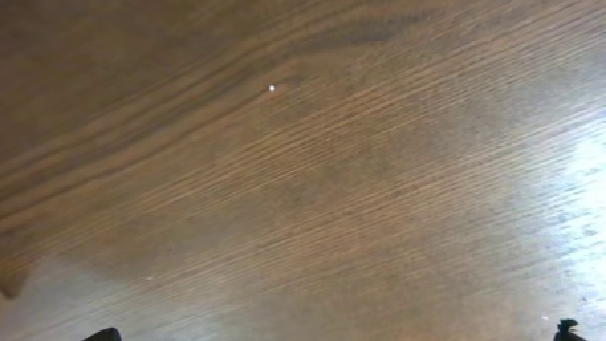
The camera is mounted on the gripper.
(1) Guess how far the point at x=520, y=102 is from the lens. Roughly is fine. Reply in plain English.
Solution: About 20 centimetres from the camera.
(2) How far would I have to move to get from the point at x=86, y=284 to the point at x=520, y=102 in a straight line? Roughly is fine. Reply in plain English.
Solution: I get 27 centimetres.
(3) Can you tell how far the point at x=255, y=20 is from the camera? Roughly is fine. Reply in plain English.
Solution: The depth is 20 centimetres.
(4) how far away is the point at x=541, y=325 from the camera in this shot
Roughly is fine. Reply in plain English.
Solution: I'd estimate 24 centimetres.
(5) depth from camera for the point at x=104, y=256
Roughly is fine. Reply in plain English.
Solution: 27 centimetres, roughly.
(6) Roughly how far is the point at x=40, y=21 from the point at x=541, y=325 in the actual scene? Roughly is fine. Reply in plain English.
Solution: About 31 centimetres, straight-line.
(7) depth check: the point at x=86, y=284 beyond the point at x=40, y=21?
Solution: yes
